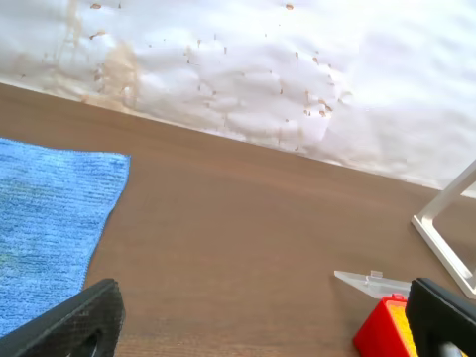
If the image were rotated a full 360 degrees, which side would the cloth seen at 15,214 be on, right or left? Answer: left
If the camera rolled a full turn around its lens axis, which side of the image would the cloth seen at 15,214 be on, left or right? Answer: left
